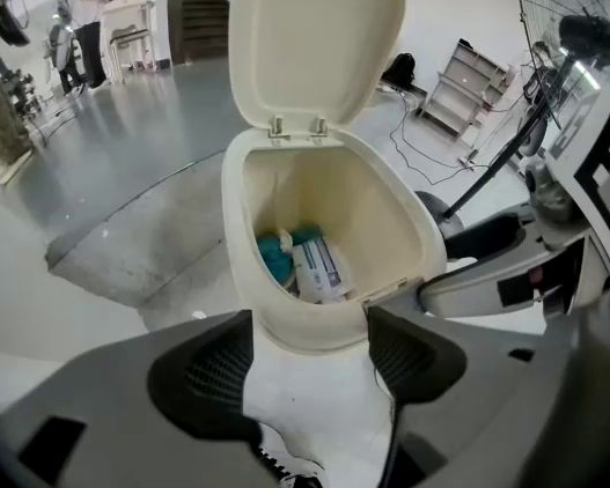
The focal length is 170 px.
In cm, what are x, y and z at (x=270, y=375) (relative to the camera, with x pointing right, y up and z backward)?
(-9.3, -35.0, -40.5)

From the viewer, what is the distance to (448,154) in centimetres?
135.0

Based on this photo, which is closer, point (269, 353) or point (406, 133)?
point (269, 353)

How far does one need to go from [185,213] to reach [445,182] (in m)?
1.52

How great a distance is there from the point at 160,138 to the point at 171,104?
1.031 feet

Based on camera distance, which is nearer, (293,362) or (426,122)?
(293,362)

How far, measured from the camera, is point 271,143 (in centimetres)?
22.3

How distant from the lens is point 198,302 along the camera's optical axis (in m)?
0.46

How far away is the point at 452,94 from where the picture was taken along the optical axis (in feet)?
4.79

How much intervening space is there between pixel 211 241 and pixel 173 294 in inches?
7.99

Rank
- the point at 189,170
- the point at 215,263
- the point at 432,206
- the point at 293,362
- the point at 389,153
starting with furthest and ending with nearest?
the point at 389,153
the point at 432,206
the point at 215,263
the point at 293,362
the point at 189,170

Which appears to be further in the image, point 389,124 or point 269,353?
point 389,124

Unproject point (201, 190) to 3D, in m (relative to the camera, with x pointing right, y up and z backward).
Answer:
(-0.244, 0.123, -0.365)

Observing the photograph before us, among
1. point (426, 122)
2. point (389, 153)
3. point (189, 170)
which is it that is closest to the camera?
point (189, 170)

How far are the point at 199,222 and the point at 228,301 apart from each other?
0.774ft

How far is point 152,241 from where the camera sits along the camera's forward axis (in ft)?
1.10

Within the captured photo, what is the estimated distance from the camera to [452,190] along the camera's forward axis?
0.97 m

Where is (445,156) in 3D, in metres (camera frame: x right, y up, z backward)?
(1.387, 0.842, -1.292)

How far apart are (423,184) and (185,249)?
1.26 metres

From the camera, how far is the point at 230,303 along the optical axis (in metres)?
0.47

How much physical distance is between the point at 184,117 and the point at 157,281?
0.52 metres

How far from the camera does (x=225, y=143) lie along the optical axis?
35.3 centimetres

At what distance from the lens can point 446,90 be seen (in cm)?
148.2
